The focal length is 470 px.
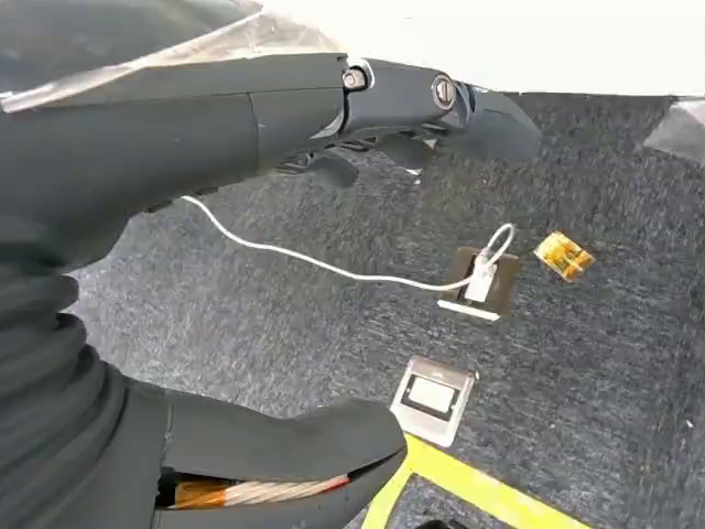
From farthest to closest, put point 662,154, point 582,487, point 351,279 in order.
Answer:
point 351,279 → point 662,154 → point 582,487

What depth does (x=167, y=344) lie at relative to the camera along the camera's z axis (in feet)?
3.517

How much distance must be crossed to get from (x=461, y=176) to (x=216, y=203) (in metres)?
0.645

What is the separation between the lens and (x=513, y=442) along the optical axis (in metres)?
0.623

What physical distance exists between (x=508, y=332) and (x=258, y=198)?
2.281 ft

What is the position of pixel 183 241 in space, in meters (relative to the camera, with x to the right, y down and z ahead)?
(-0.415, -0.056, 1.223)

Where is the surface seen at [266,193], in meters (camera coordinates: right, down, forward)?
(-0.201, -0.168, 1.151)

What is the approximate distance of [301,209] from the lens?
1059mm

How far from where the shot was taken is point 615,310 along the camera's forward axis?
638 millimetres

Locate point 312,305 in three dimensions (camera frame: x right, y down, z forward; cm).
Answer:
(-7.4, 7.9, 91.6)

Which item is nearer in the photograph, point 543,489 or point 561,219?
point 543,489

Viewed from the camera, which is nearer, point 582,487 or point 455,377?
point 582,487

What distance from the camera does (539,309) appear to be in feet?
2.276

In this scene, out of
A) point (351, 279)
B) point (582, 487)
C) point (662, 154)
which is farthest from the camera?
point (351, 279)

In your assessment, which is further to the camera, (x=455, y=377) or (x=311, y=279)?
(x=311, y=279)

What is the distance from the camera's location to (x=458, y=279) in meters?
0.787

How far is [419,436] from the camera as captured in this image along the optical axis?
69.5cm

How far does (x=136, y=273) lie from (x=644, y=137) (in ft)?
3.863

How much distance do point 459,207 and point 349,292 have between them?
0.257m

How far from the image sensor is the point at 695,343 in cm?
56.8

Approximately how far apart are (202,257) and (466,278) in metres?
0.662

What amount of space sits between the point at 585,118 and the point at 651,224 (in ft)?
0.828

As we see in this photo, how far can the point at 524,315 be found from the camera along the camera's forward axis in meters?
0.701
